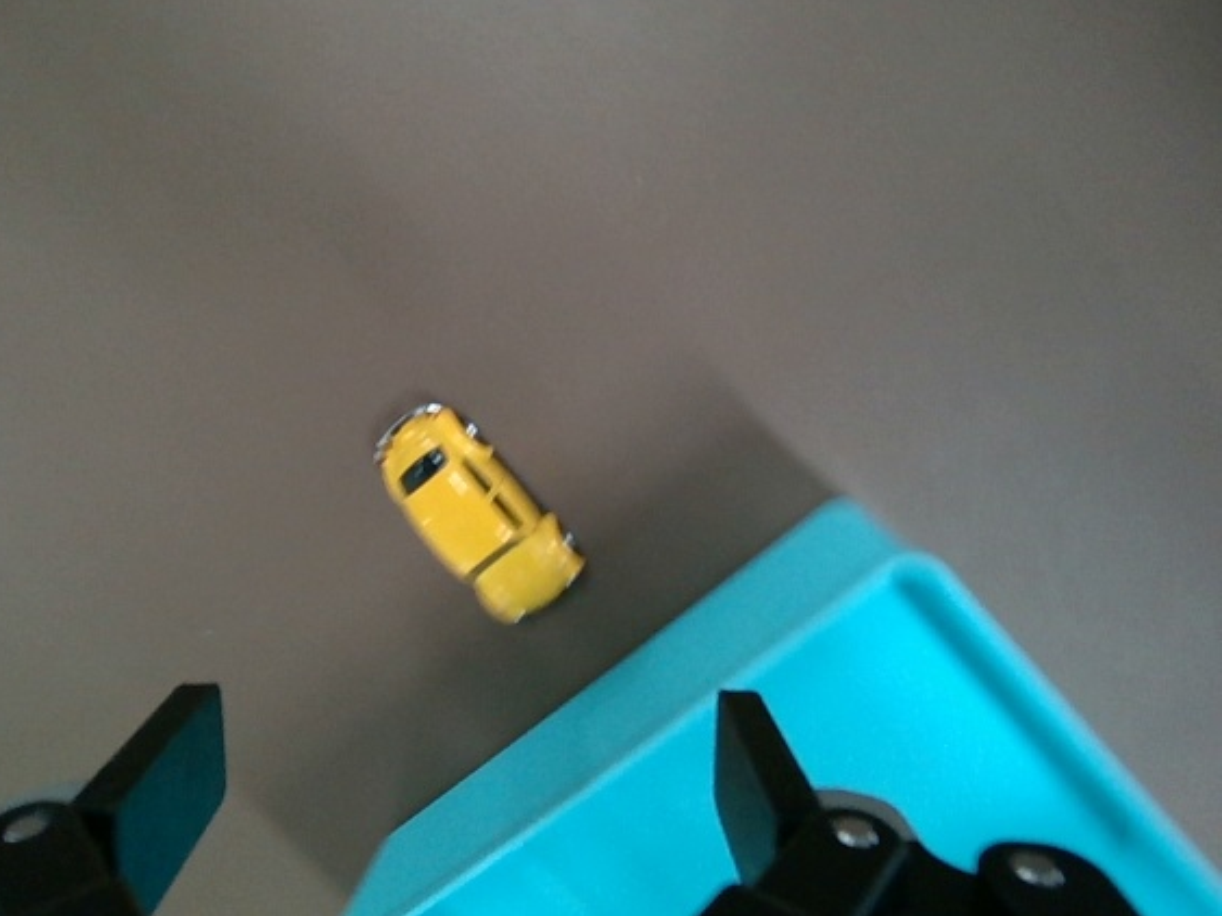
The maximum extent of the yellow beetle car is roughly 0.108 m.
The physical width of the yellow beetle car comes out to 0.049 m.
